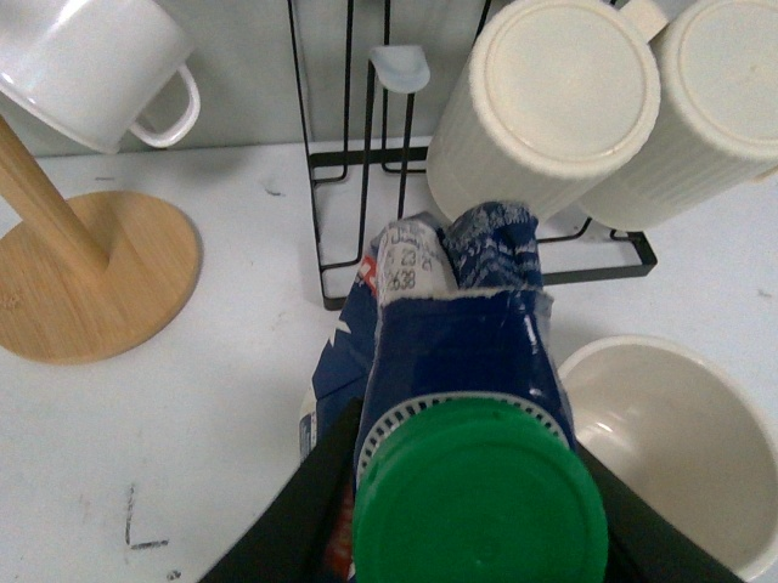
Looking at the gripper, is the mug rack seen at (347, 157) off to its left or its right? My answer: left.
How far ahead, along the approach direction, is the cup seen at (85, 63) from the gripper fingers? I'd say 13.3cm.
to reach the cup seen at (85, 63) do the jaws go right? Nope
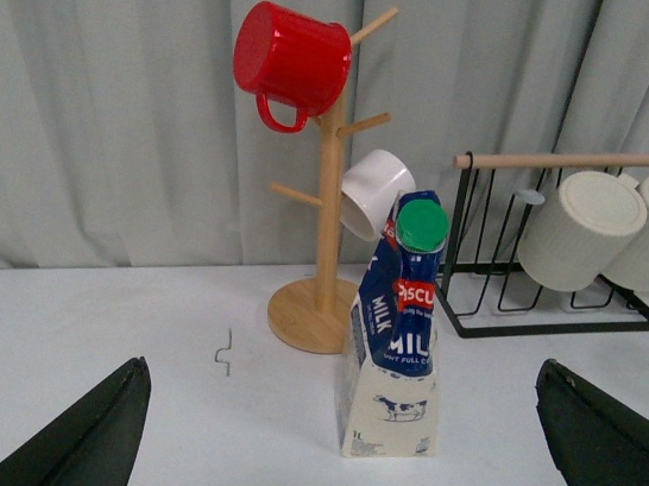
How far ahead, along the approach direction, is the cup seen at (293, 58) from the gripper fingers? I'd say 28.8cm.
